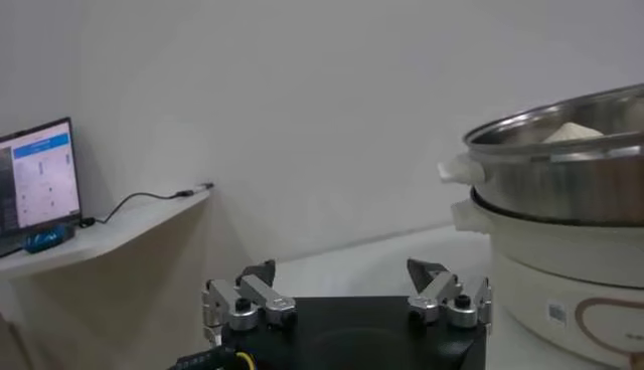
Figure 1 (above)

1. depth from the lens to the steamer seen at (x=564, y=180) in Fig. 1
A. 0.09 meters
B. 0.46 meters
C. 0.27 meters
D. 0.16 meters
C
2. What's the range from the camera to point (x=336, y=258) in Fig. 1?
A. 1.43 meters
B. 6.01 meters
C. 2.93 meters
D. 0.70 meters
D
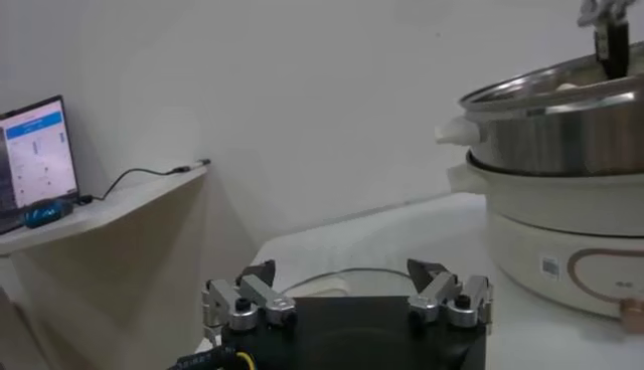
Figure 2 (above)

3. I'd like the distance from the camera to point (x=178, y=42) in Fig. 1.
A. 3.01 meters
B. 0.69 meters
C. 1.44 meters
B
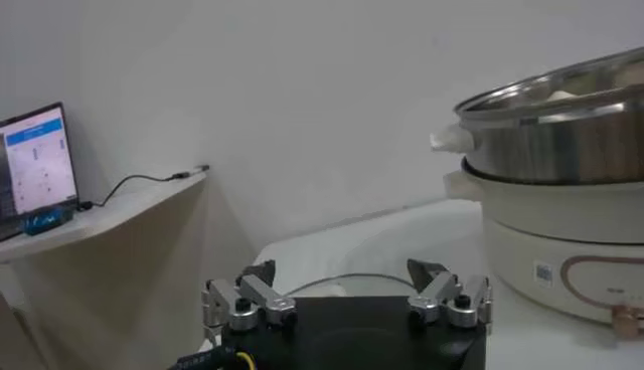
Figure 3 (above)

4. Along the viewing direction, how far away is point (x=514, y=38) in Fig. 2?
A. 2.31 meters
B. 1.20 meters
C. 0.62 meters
C
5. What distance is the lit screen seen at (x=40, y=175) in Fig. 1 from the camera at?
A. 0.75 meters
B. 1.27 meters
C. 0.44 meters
A
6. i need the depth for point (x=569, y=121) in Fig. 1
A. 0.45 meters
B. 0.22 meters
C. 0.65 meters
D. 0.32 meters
A
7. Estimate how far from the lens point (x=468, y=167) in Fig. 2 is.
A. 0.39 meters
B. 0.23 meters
A
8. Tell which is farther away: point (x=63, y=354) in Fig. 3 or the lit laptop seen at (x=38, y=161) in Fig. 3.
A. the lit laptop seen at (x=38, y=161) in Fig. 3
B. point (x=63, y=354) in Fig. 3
B
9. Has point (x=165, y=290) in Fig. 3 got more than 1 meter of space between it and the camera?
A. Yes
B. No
B
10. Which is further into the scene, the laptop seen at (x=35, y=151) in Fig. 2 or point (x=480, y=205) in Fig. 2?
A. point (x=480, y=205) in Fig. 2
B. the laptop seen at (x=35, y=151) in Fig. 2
B
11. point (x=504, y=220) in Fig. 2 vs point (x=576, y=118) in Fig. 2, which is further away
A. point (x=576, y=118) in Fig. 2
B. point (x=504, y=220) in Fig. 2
B
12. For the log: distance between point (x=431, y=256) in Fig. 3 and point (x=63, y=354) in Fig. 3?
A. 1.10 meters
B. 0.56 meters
A
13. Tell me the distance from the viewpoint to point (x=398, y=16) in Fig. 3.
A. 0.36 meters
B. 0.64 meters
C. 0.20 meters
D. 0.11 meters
B
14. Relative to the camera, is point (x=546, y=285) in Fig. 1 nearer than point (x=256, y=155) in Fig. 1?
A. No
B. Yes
B
